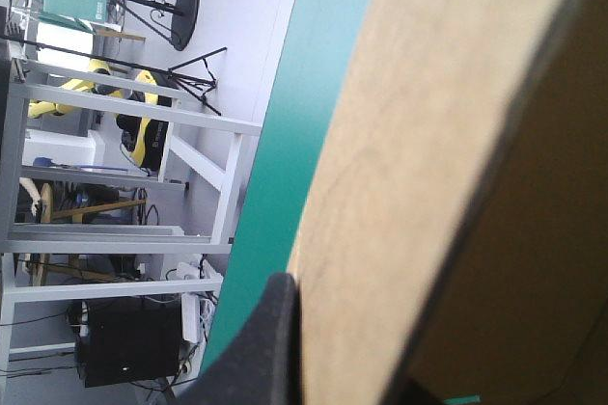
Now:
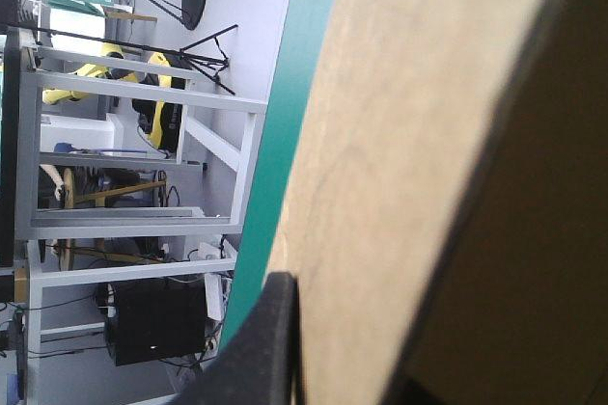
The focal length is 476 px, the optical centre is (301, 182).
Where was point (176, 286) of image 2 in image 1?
[152, 306]
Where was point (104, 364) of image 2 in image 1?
[72, 386]
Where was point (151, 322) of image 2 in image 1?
[124, 342]
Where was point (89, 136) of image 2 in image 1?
[69, 152]
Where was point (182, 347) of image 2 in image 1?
[154, 370]
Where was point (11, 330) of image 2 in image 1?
out of view
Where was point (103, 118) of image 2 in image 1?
[85, 134]
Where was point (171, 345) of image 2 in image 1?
[143, 367]
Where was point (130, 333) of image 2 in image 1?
[102, 353]
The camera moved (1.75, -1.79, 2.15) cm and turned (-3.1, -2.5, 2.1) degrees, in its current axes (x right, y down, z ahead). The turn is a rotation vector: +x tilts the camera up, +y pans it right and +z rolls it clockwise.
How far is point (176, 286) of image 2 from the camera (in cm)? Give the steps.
Same point in image 1: (152, 306)
Lens distortion: small
Corrected for the turn = (152, 306) rotated by (3.1, 2.5, -2.1) degrees = (180, 282)
Shift in x = 180 − 176 = 4 px, too small to triangulate
Depth by eye ≈ 259.9 cm
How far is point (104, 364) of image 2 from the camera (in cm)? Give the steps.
Same point in image 1: (72, 386)
Lens distortion: small
Corrected for the turn = (72, 386) rotated by (3.1, 2.5, -2.1) degrees = (108, 360)
Shift in x = 108 − 104 = 4 px, too small to triangulate
Depth by eye ≈ 298.9 cm
